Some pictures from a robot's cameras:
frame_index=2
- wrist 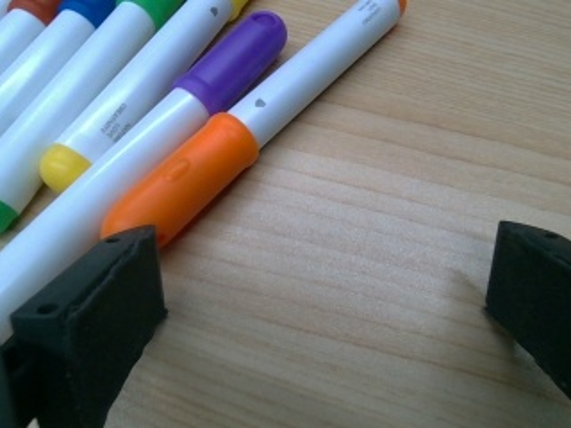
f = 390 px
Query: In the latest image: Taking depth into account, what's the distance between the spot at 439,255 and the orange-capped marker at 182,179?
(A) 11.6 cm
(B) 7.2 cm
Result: B
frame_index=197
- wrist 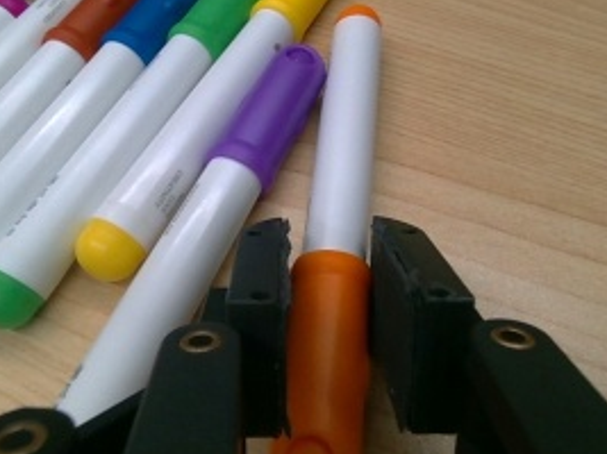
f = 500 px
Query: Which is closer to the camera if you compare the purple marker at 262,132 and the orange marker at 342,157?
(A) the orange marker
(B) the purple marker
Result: A
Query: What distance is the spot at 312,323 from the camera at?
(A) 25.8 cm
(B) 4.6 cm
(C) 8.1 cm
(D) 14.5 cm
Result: C
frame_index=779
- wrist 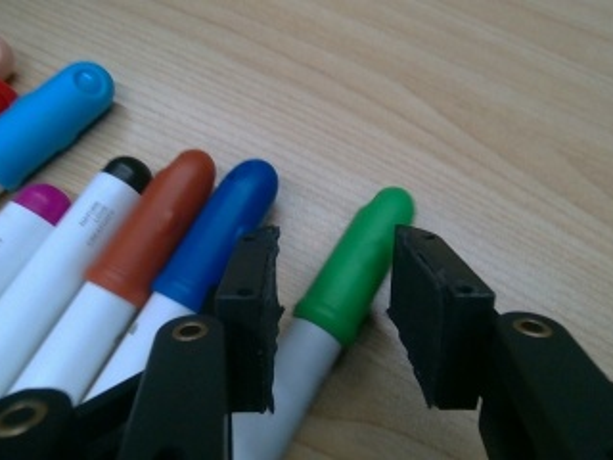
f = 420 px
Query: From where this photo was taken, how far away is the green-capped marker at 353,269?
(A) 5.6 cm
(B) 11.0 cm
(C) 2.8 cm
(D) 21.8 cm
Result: B
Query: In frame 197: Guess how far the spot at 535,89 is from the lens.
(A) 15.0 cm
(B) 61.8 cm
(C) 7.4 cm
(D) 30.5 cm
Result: A
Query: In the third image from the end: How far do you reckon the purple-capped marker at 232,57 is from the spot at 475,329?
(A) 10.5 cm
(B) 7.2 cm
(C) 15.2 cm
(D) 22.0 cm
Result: A
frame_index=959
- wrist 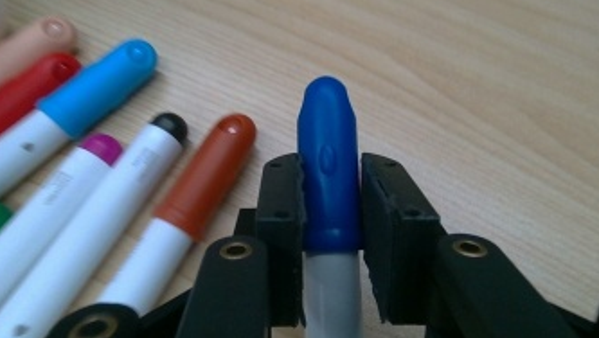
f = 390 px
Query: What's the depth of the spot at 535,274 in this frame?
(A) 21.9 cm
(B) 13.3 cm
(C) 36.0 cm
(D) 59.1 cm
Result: B
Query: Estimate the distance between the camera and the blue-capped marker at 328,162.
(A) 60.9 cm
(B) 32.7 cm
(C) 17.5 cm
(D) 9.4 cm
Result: D
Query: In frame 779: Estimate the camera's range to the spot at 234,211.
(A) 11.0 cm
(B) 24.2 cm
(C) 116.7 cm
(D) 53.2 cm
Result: A
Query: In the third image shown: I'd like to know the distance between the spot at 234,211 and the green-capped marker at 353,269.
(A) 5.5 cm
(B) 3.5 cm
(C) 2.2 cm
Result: B
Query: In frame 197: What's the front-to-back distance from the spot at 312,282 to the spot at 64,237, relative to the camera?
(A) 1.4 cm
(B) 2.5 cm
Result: B
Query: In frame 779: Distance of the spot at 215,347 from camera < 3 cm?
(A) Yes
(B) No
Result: B
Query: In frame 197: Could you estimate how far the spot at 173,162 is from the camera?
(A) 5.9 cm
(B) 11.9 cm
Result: B
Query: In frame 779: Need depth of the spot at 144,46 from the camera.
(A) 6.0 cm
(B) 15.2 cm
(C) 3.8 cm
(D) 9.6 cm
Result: B
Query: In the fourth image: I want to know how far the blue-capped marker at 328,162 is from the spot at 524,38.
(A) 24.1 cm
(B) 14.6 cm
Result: B
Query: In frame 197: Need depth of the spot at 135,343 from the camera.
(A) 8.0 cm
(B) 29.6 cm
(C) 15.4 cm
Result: A
